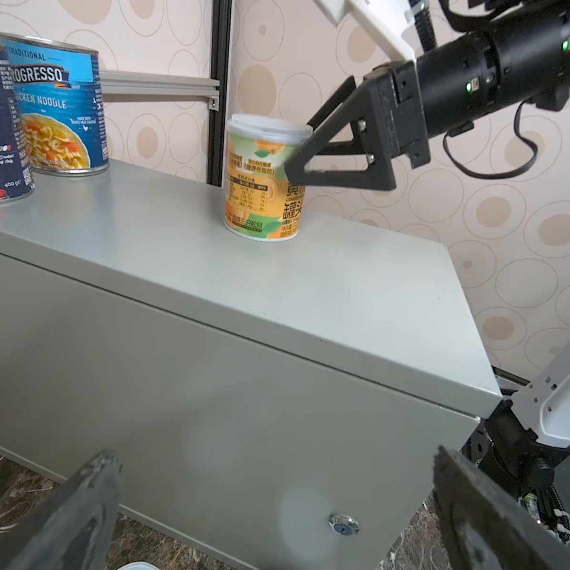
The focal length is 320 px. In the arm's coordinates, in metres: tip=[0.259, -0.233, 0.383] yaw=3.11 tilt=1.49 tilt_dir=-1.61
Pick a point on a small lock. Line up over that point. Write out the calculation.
Small lock: at (343, 524)
Going straight down, the gripper lands at: (265, 518)
Offset right in the picture ≈ 0.083 m
Offset up in the picture ≈ 0.078 m
Picture right, in the arm's axes = (cos(yaw), sin(yaw)) = (cos(3.11), sin(3.11)) = (-1.000, 0.032)
Picture up, in the arm's axes = (-sin(yaw), cos(yaw)) = (-0.032, -1.000)
Move = offset right × picture right + offset up × picture up = 0.083 × (-1.000, 0.032) + 0.078 × (-0.032, -1.000) = (-0.085, -0.075) m
Goal = tip + move = (0.259, -0.233) + (-0.085, -0.075) = (0.174, -0.308) m
Length of the move = √((-0.085)² + (-0.075)²) = 0.113 m
Lined up before the move (within 0.02 m)? 0.113 ≥ 0.02, so no
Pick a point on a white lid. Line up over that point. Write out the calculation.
White lid: at (269, 128)
Going straight down, the gripper lands at: (265, 518)
Offset right in the picture ≈ -0.011 m
Offset up in the picture ≈ 0.208 m
Picture right, in the arm's axes = (cos(yaw), sin(yaw)) = (cos(3.11), sin(3.11)) = (-1.000, 0.032)
Picture up, in the arm's axes = (-sin(yaw), cos(yaw)) = (-0.032, -1.000)
Move = offset right × picture right + offset up × picture up = -0.011 × (-1.000, 0.032) + 0.208 × (-0.032, -1.000) = (0.004, -0.208) m
Goal = tip + move = (0.259, -0.233) + (0.004, -0.208) = (0.263, -0.441) m
Length of the move = √(0.004² + (-0.208)²) = 0.208 m
Lined up before the move (within 0.02 m)? 0.208 ≥ 0.02, so no
